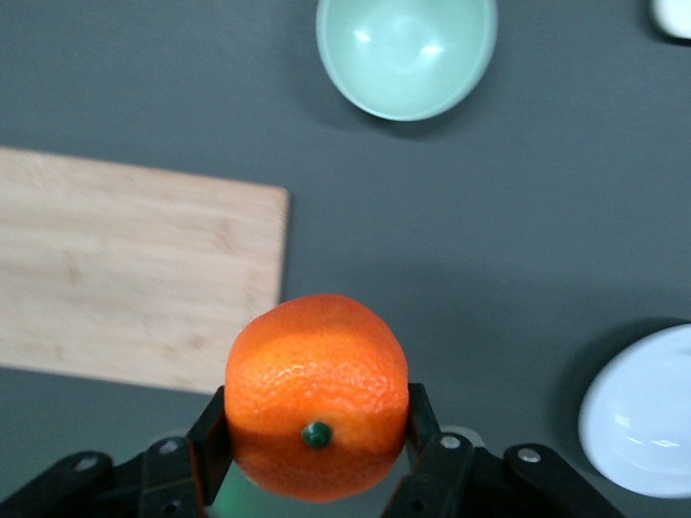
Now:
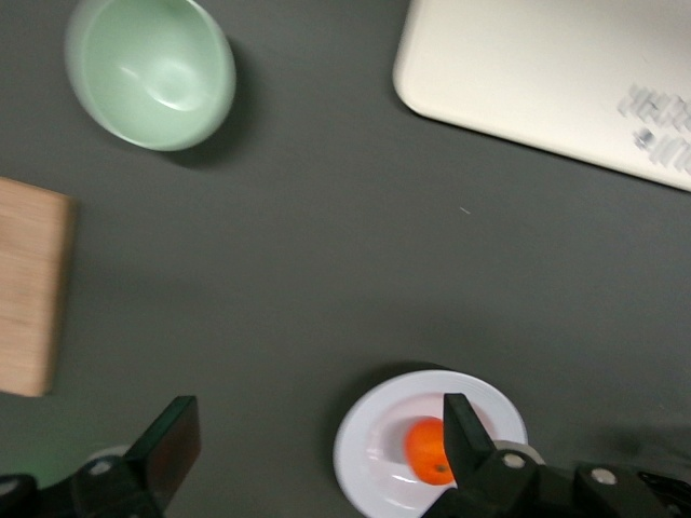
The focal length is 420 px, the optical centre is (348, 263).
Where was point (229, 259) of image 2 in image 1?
[460, 233]
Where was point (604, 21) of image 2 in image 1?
out of view
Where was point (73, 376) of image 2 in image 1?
hidden
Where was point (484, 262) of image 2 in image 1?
out of view
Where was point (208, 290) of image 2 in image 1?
[438, 270]
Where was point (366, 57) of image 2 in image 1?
out of view
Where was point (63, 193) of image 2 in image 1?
[281, 187]
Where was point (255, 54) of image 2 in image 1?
out of view
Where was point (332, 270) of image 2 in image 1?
[570, 230]
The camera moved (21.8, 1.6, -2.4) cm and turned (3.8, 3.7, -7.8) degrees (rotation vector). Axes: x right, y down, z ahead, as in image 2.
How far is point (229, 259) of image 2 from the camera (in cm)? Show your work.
Match in image 1: (460, 233)
Lens distortion: small
Without the rotation = (460, 233) rotated by (-3.8, -3.7, 7.8) degrees = (432, 274)
Parallax in x = 432 − 229 = 203 px
Pixels from centre = 432 − 348 = 84 px
Depth = (focal length × move right − pixels from centre × move ahead) ÷ parallax = (420 × 21.8 − 84 × (-2.4)) ÷ 203 = (9156 − (-201.6)) ÷ 203 = 9357.6 ÷ 203 = 46.1 cm
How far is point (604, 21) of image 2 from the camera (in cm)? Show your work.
Match in image 1: out of view, so can't triangulate
Depth by eye ≈ 40.1 cm
